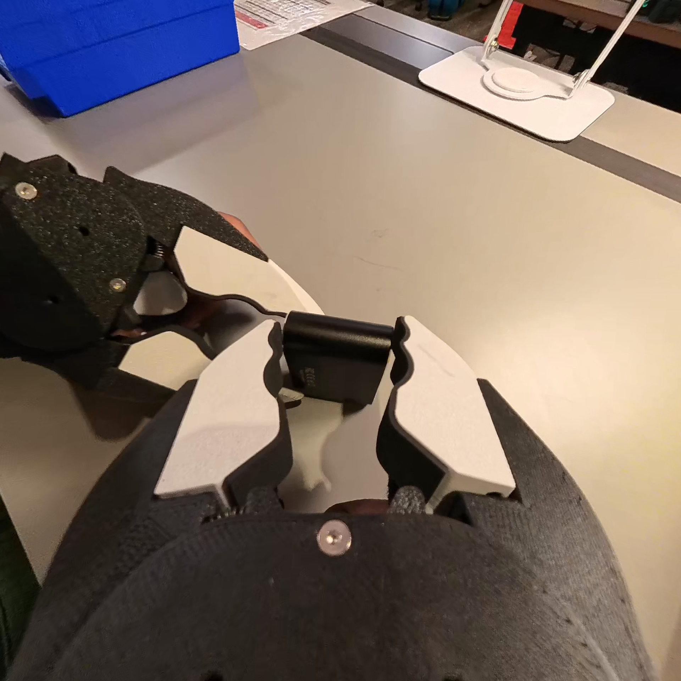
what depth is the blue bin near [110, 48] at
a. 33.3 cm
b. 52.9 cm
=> a
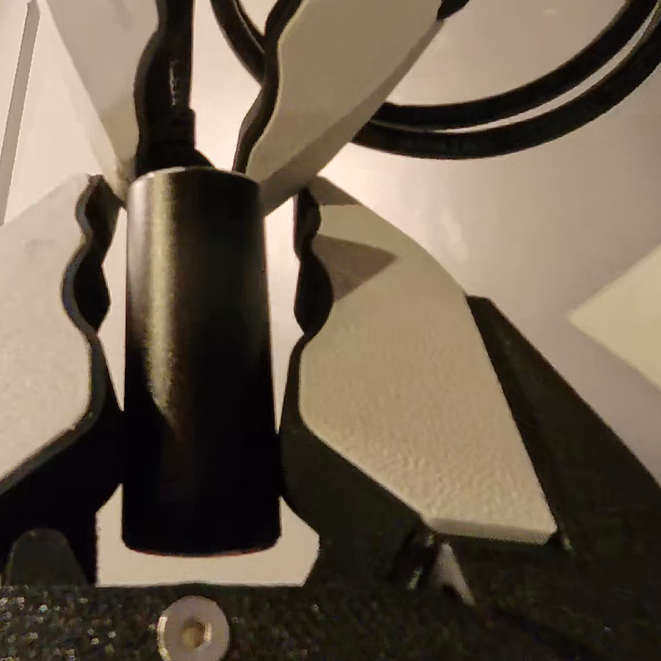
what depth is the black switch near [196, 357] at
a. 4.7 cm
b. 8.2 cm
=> b
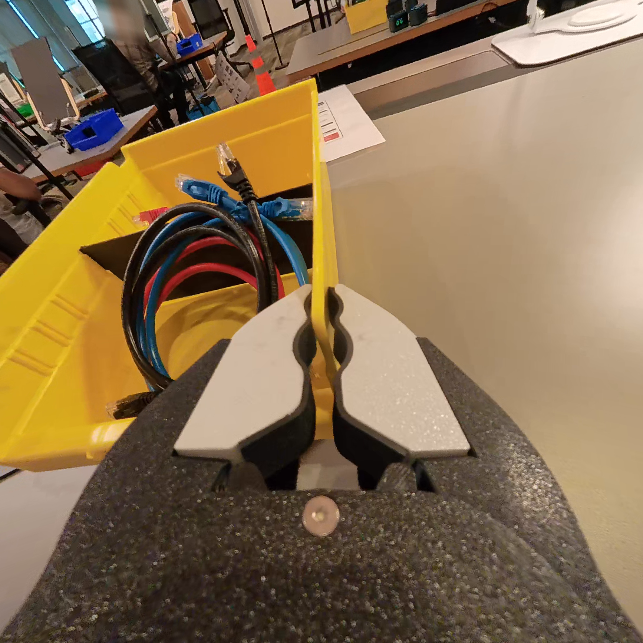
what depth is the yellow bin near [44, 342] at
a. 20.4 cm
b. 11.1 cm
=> a
